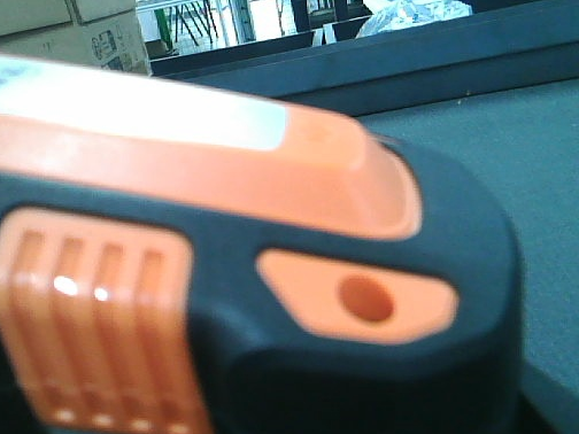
(1) Estimate the real-world distance between the spot at (32, 144) and the spot at (354, 193). Use a full sentence.
Solution: The spot at (354, 193) lies at a distance from the spot at (32, 144) of about 4.0 centimeters.
(2) I want to know how far the spot at (37, 117) is from the camera. Use a full sentence.
Solution: In this image, the depth of the spot at (37, 117) is roughly 7.3 centimeters.
(3) What's the camera depth reading for the spot at (87, 118)? Use a full sentence.
Solution: The range from the camera to the spot at (87, 118) is 7.4 centimeters.
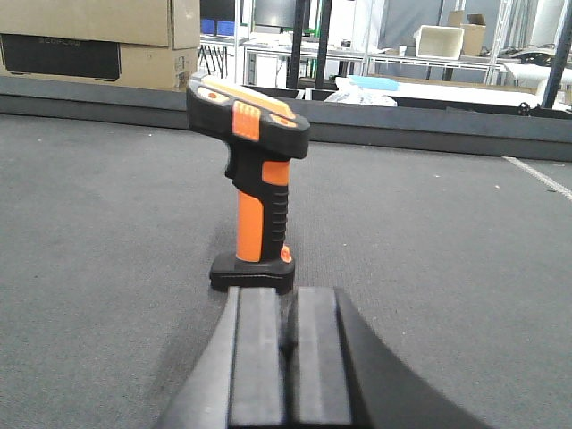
(4) Estimate the real-world distance between the spot at (325, 171) and the spot at (46, 416). Use a full sentence.
Solution: The spot at (46, 416) lies at a distance from the spot at (325, 171) of about 56.7 centimeters.
(5) I want to know how far the spot at (325, 171) is from the camera. Use a full sentence.
Solution: In this image, the depth of the spot at (325, 171) is roughly 76.6 centimeters.
(6) What's the camera depth reading for the spot at (46, 416)? Use a full sentence.
Solution: The range from the camera to the spot at (46, 416) is 27.6 centimeters.
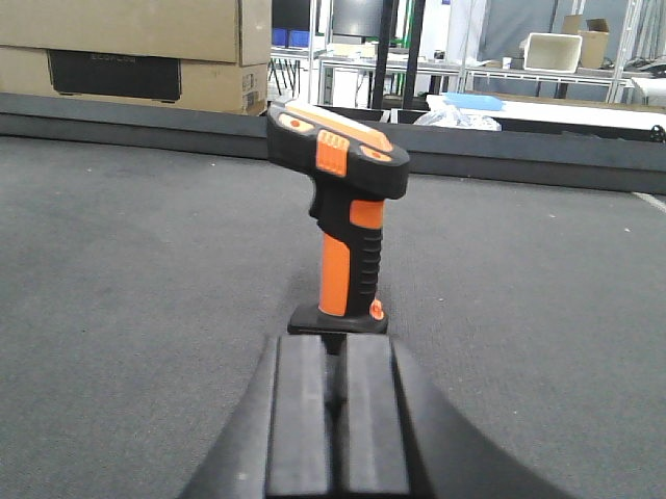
(7) Estimate the real-world distance between the spot at (9, 23) and the spot at (368, 367). Use a full sentence.
Solution: The spot at (368, 367) lies at a distance from the spot at (9, 23) of about 110.9 centimeters.
(8) I want to know how far the spot at (637, 309) is from the camera. Use a full sentence.
Solution: In this image, the depth of the spot at (637, 309) is roughly 50.6 centimeters.
(9) What's the camera depth reading for the spot at (61, 220)? Use a full sentence.
Solution: The range from the camera to the spot at (61, 220) is 63.0 centimeters.
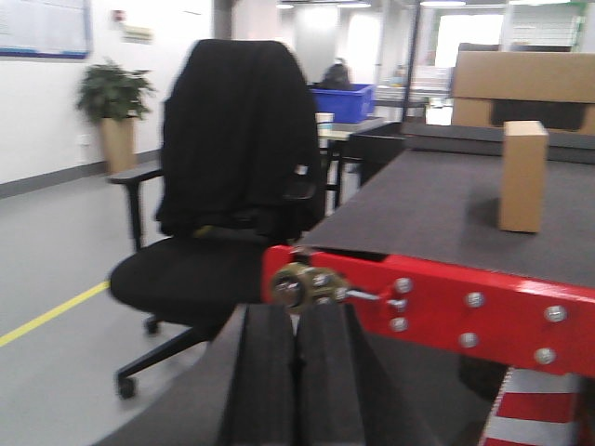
(10) Estimate the real-world distance between the spot at (214, 128) and the spot at (80, 316). Use a full sentence.
Solution: The spot at (80, 316) lies at a distance from the spot at (214, 128) of about 118.9 centimeters.
(11) I want to know how far the spot at (92, 347) is from the camera. Use a full sentence.
Solution: In this image, the depth of the spot at (92, 347) is roughly 186.7 centimeters.
(12) What's the camera depth reading for the spot at (80, 316)? Use a full sentence.
Solution: The range from the camera to the spot at (80, 316) is 210.1 centimeters.
